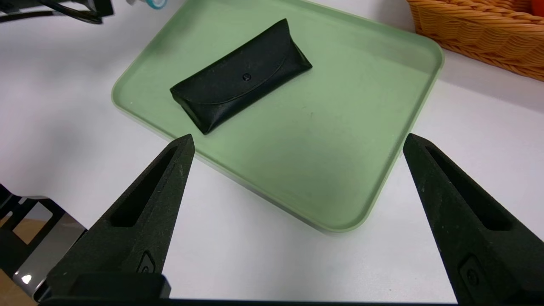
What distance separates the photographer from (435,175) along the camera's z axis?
0.092 m

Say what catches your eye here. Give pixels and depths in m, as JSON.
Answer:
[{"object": "orange-tan basket", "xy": [480, 33], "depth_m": 0.288}, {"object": "tray", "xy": [340, 149], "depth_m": 0.316}, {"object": "desk", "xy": [63, 106], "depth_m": 0.413}, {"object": "pouch", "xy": [242, 80], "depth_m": 0.332}]

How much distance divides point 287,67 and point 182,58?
0.169m

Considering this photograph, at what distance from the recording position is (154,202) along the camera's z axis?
0.080 metres

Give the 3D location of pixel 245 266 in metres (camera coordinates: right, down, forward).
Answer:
(-0.030, 0.117, 0.288)

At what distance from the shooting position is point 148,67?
411mm

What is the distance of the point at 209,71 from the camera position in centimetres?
33.6

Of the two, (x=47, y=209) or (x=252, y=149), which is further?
(x=47, y=209)

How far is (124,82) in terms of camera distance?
40.5 cm

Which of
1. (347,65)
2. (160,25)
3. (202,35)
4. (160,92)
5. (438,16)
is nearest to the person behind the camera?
(438,16)

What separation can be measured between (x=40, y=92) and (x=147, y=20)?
0.204 metres

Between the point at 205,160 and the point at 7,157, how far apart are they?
12.13 inches

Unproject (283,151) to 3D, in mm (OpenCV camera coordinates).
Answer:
(11, -4, 327)

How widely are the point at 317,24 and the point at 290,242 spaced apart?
30.0cm

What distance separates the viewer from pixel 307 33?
1.270ft

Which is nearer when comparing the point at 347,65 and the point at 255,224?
the point at 255,224

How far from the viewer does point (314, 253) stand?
0.925 feet

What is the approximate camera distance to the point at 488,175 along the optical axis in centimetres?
28.2
